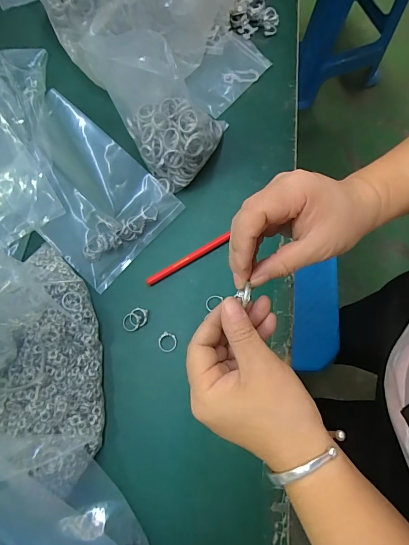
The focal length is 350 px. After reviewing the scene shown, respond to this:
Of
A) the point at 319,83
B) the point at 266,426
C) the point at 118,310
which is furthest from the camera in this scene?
the point at 319,83

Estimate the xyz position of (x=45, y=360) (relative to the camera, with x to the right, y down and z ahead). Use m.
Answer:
(-0.169, 0.093, 0.366)

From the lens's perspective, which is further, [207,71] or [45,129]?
[207,71]

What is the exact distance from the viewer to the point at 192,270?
426mm

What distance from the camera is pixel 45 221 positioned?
0.41 metres

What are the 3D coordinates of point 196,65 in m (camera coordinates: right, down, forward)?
(-0.012, -0.288, 0.481)

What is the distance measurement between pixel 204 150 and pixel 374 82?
4.079 ft

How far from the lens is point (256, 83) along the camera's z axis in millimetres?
494

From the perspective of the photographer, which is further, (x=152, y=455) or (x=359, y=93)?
(x=359, y=93)

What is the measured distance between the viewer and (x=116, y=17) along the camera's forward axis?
0.46 m

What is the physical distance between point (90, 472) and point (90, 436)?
33 millimetres

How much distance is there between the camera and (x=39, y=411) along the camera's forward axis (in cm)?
35.1

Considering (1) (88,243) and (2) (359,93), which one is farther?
(2) (359,93)

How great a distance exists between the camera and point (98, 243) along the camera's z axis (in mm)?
417

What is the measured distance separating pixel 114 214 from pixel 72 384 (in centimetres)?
20.1

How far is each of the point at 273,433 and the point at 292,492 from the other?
0.120 feet

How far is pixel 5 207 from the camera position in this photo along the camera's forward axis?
1.366ft

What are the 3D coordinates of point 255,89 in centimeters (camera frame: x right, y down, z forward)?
(7.3, -26.2, 49.3)

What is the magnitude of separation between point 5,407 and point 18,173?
26.8 cm

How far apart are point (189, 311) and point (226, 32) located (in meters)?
0.41

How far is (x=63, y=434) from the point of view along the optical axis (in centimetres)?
34.2

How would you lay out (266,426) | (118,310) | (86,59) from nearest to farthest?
(266,426)
(118,310)
(86,59)

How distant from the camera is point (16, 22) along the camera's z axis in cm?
50.9
